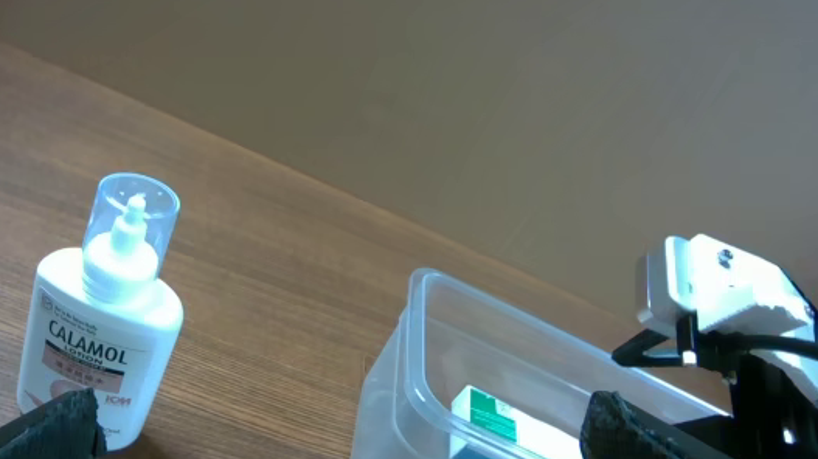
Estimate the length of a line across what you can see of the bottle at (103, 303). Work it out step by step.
True size ≈ 5.9 cm
Edges: (36, 278), (180, 333)
Apparent size = √((180 − 36)² + (333 − 278)²) = 154 px
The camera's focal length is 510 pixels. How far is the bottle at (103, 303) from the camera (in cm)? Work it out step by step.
Distance from the camera = focal length × true size / apparent size = 510 × 5.9 / 154 = 19.5 cm
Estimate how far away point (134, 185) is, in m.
0.194
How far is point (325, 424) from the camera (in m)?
0.317
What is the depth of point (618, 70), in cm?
54.3
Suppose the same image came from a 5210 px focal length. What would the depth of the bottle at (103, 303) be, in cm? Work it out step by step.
Distance from the camera = focal length × true size / apparent size = 5210 × 5.9 / 154 = 199.6 cm
